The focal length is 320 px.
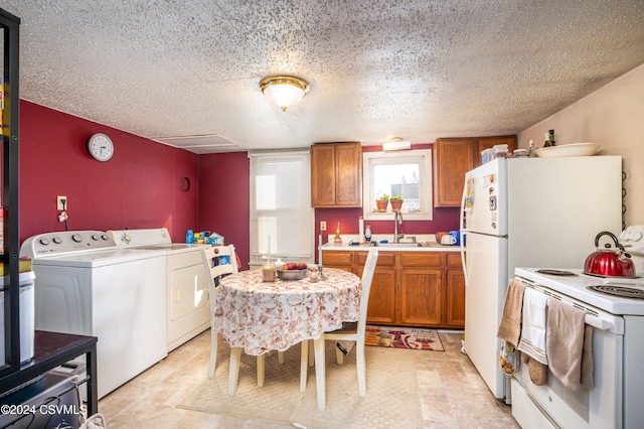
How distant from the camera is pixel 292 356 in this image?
9.31 feet

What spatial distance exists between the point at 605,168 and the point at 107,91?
3.44m

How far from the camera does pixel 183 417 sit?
200cm

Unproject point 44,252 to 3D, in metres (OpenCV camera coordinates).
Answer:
(-2.03, 0.28, 2.33)

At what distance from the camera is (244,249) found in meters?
4.52

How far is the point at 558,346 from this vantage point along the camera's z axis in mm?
1409

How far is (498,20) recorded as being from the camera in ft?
4.92

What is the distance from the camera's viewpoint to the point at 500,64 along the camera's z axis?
195 centimetres

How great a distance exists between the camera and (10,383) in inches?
39.2

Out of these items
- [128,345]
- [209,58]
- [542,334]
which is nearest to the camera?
[542,334]

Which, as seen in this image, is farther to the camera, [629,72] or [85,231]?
[85,231]

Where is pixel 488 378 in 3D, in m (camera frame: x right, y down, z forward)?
(1.19, 1.17, 2.27)

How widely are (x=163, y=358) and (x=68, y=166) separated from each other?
1883 mm

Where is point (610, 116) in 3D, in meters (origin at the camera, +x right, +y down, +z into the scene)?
(2.01, -0.68, 2.22)

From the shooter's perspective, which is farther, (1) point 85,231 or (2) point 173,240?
(2) point 173,240

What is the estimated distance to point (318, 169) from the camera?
13.2ft

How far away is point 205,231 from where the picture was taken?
4.63 meters

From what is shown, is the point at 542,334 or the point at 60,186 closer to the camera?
the point at 542,334

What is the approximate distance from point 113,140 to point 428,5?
3.21m

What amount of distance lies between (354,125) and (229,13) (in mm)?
1961

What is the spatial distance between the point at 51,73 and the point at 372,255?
95.3 inches

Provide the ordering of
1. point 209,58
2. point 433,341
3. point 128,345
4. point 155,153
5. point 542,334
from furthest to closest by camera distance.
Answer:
point 155,153 → point 433,341 → point 128,345 → point 209,58 → point 542,334

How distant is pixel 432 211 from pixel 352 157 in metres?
1.24
